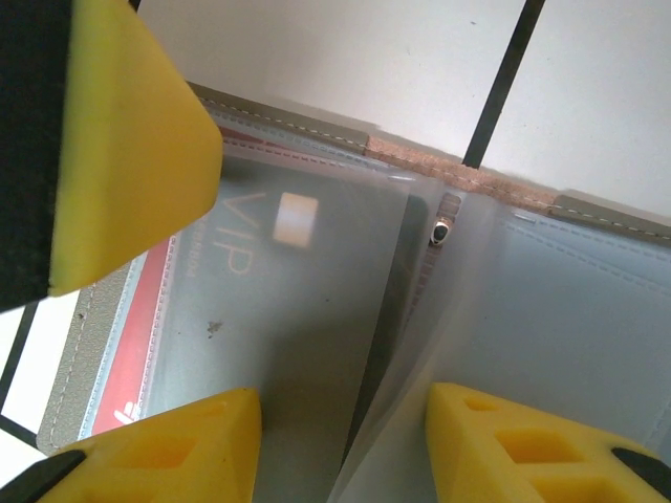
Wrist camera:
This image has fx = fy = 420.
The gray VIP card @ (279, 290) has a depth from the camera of 9 centimeters.
